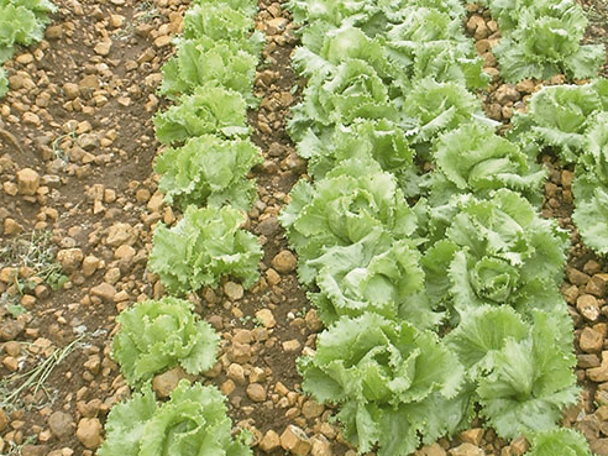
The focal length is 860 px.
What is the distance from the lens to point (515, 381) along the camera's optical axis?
3.66 m

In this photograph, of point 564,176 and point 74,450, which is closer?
point 74,450

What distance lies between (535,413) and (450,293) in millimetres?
689

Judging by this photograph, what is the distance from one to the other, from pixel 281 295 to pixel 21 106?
93.3 inches

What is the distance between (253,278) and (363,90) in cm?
142

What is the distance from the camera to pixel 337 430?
387 centimetres

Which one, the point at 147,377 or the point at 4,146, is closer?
the point at 147,377

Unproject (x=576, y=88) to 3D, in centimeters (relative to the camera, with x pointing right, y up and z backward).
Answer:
(162, 83, -506)

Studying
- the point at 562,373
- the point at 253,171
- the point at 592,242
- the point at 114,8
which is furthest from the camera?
the point at 114,8

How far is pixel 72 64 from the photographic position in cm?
620

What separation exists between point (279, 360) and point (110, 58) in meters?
3.14

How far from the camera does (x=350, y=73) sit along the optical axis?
5.28 metres

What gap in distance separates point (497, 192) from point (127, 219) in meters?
2.16

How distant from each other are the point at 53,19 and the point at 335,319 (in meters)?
3.61

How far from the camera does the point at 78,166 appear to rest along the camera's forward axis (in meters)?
5.46

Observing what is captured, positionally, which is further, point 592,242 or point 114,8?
point 114,8

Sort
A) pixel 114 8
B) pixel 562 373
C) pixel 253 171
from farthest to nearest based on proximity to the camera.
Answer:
pixel 114 8
pixel 253 171
pixel 562 373

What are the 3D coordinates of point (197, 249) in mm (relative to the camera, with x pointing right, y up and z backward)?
(-553, -109, -4458)

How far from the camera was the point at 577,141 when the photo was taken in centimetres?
488

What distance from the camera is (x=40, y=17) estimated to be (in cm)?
630

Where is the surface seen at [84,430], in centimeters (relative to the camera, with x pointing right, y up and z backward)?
(-100, -93, -395)

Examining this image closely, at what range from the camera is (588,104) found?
5053mm

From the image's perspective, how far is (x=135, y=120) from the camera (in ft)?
18.9
